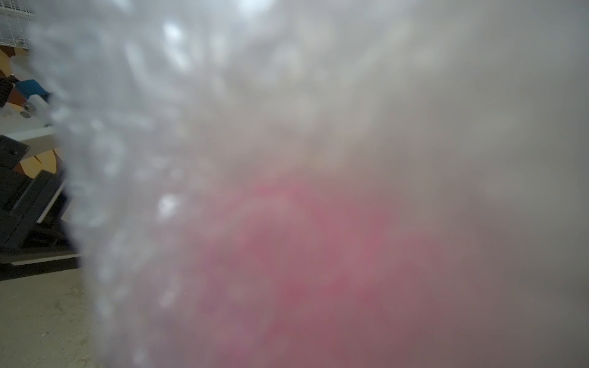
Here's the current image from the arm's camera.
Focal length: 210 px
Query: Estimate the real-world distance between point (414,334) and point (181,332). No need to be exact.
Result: approx 8 centimeters
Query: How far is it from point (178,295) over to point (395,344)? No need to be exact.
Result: Estimated: 11 centimeters.
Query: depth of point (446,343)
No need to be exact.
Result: 9 centimeters.
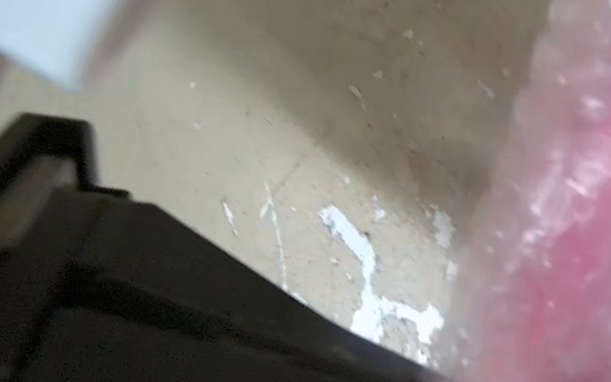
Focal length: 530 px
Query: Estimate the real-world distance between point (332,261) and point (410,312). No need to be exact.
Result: approx 4 centimeters
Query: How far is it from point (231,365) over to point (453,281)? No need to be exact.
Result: Estimated: 12 centimeters.
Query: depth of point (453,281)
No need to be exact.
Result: 19 centimeters.
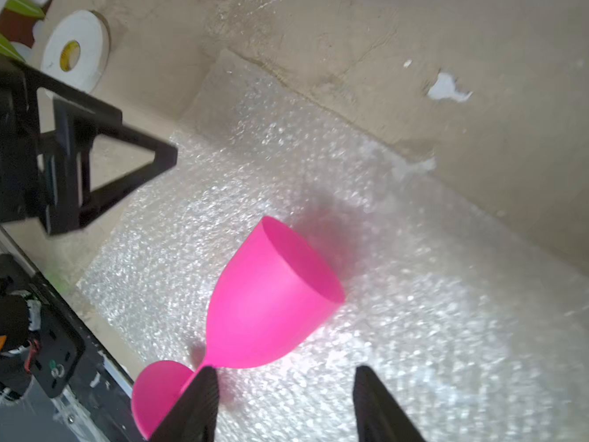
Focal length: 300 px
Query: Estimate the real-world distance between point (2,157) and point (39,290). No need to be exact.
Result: approx 32 centimeters
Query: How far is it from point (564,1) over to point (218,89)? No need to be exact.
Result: Estimated: 30 centimeters.
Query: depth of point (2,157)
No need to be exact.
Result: 14 centimeters.
